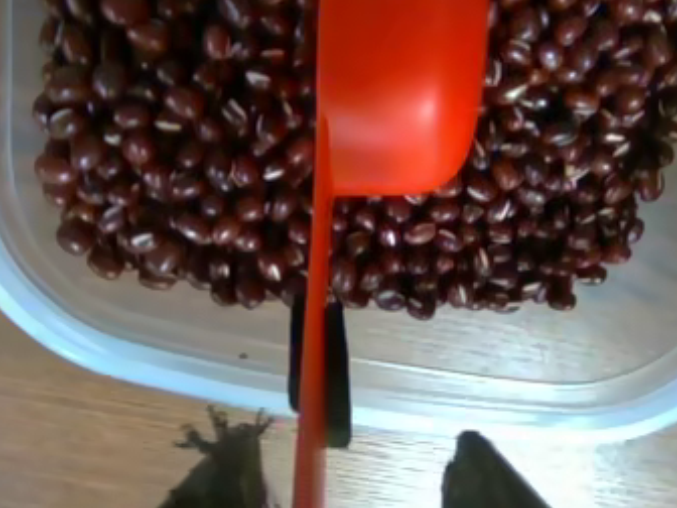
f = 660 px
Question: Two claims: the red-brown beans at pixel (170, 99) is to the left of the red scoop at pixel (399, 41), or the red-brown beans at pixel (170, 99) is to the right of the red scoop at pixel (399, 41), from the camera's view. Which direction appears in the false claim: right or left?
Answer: right

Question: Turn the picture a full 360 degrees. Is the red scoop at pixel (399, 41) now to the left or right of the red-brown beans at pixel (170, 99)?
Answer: right

